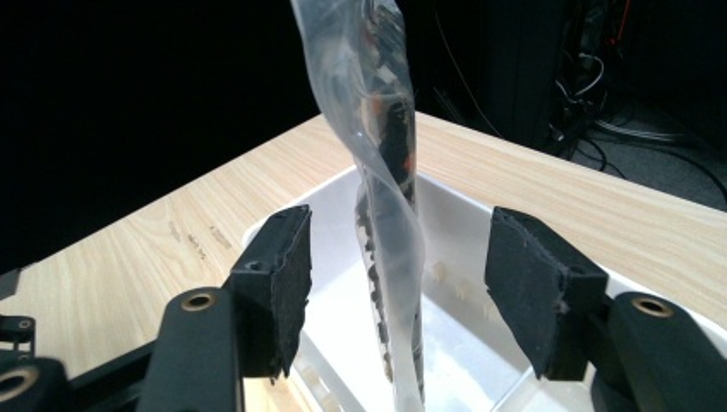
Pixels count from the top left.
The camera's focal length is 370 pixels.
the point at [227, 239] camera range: 15 in
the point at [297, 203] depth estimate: 10 in
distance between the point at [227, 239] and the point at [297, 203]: 7 in
